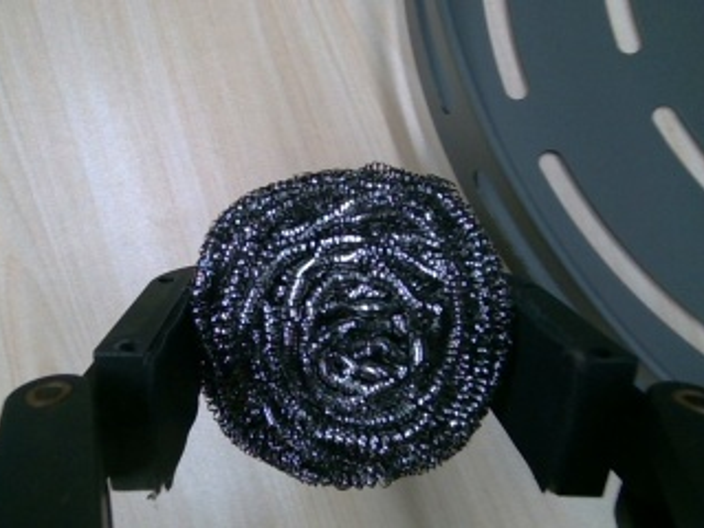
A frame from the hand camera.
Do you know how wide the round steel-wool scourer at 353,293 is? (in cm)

4.5

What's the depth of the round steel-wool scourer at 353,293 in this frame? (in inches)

2.6

